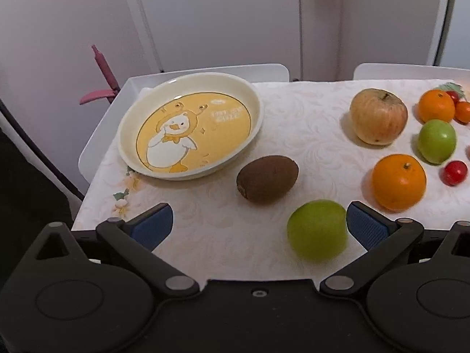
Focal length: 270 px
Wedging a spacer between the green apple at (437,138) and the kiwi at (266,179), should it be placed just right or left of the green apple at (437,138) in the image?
left
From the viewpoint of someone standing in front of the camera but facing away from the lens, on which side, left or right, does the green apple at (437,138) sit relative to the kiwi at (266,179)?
right
